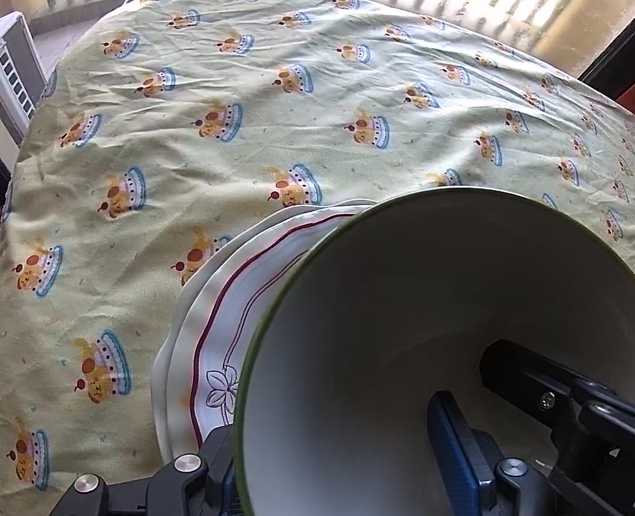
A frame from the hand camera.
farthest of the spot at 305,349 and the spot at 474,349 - the spot at 474,349
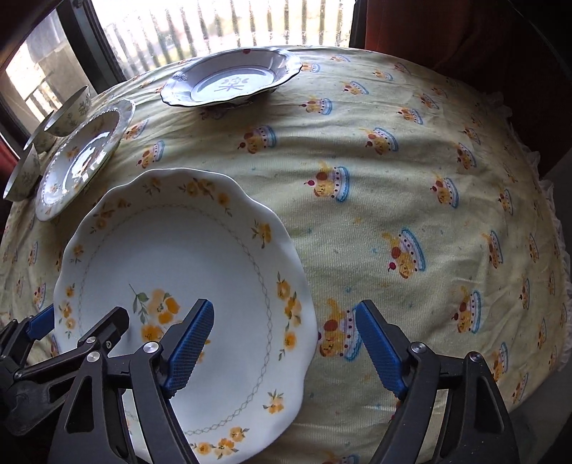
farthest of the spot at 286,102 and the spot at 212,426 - the spot at 286,102
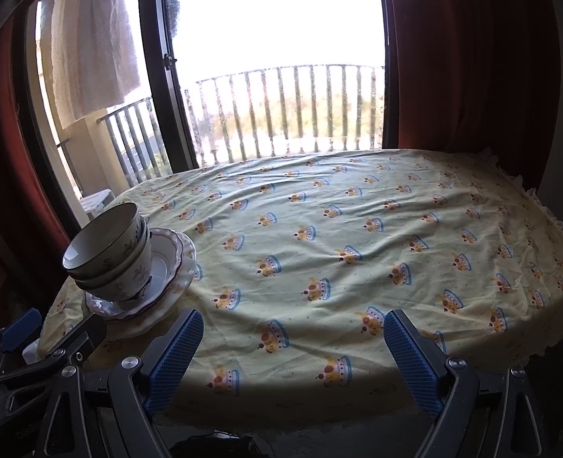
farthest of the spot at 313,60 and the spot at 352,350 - the spot at 313,60
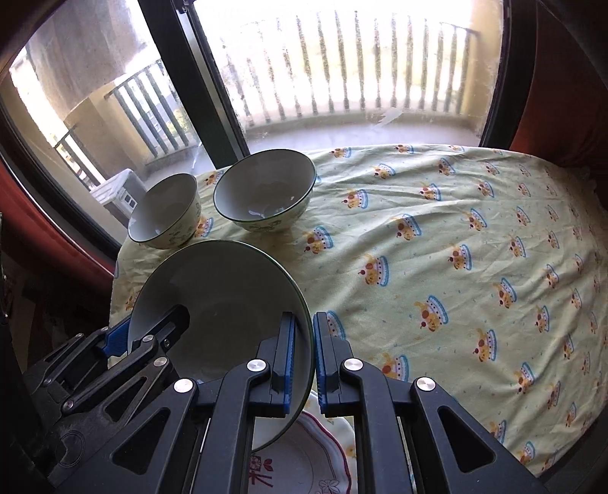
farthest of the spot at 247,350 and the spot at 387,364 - the spot at 387,364
